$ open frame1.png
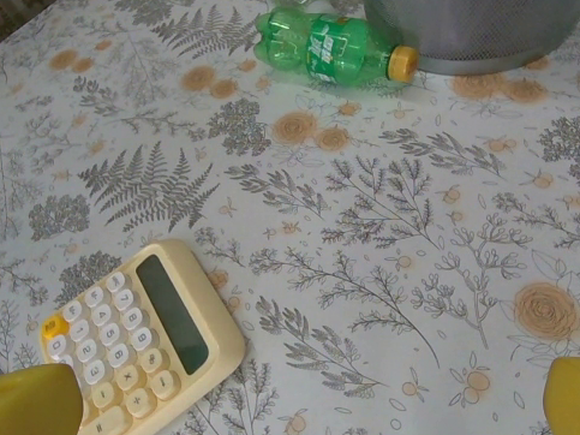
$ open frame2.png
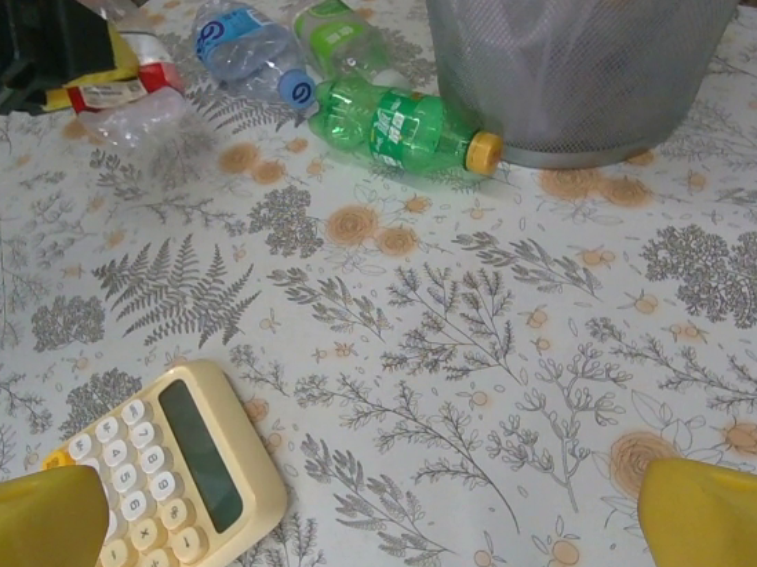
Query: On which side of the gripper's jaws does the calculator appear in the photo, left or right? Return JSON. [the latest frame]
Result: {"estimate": "left"}
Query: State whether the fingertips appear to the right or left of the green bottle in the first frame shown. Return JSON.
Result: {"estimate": "left"}
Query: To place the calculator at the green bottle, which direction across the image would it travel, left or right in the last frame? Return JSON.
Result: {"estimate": "right"}
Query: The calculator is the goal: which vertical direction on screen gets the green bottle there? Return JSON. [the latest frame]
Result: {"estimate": "down"}
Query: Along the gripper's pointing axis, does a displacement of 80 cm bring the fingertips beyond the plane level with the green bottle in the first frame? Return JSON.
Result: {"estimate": true}
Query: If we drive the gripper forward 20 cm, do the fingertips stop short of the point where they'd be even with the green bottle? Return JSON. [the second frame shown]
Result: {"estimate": true}
